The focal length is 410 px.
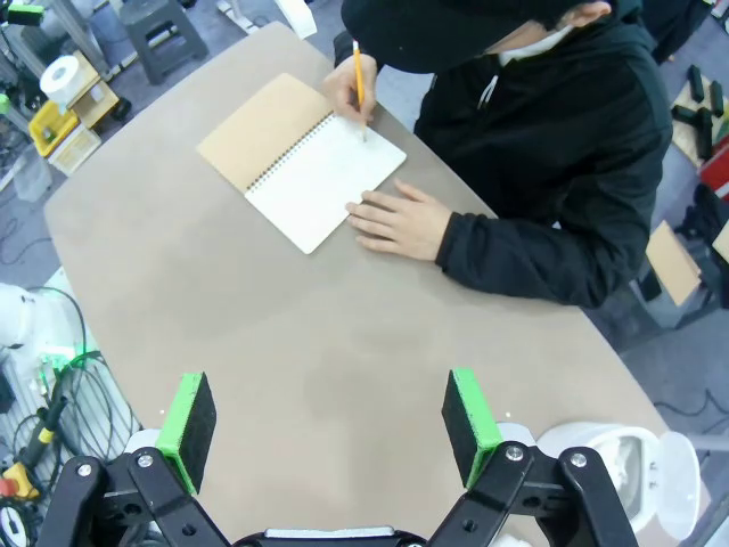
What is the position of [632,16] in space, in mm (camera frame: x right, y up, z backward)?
(326, 324, -351)

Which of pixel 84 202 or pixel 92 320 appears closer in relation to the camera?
pixel 92 320

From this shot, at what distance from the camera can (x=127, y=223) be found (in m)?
0.60

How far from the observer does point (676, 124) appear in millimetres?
1587

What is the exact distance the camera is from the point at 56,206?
620 millimetres

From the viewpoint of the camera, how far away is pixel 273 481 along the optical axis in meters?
0.50

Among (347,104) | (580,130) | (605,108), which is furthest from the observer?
(347,104)

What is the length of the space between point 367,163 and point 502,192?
0.22m

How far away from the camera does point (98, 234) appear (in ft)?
1.97

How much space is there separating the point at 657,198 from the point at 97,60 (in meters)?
2.95

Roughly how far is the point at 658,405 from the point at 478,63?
146.1 centimetres

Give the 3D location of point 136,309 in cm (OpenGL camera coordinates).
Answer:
(-35.0, -4.1, -56.6)

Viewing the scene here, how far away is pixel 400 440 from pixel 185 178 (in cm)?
51.4

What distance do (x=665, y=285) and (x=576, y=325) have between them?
75.9cm

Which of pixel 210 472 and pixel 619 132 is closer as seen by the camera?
pixel 619 132

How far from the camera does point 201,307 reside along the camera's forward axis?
56.2cm

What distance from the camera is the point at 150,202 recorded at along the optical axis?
0.61 metres

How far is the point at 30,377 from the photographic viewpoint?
2.023 feet

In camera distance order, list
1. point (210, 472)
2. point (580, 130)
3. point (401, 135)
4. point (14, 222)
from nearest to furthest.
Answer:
point (580, 130) → point (210, 472) → point (401, 135) → point (14, 222)

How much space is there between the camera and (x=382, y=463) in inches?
19.63

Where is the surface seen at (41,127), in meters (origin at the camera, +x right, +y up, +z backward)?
(-1.664, 0.800, -1.548)

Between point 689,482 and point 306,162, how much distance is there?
0.64 meters

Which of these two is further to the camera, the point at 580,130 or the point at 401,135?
the point at 401,135
